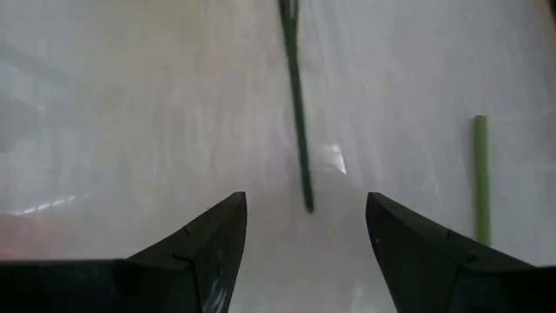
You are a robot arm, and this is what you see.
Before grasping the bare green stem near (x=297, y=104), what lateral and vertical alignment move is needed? left 0 cm, up 3 cm
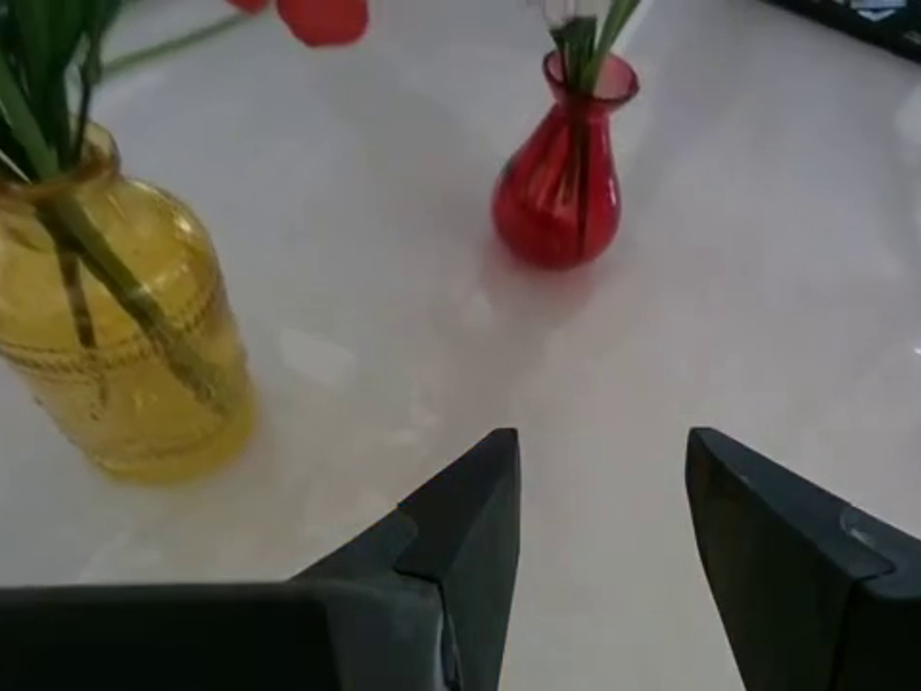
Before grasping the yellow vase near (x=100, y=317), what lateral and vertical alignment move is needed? left 13 cm, up 1 cm
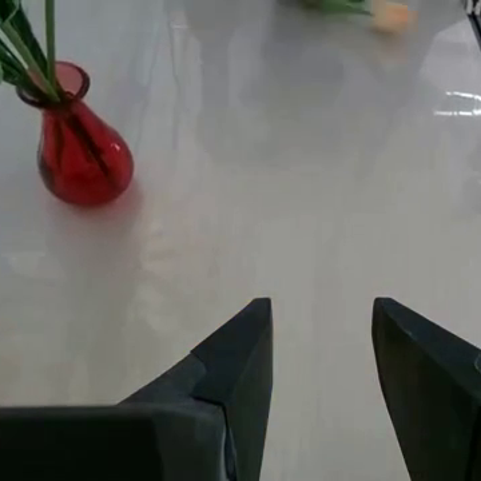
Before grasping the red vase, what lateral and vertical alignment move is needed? left 16 cm, up 1 cm
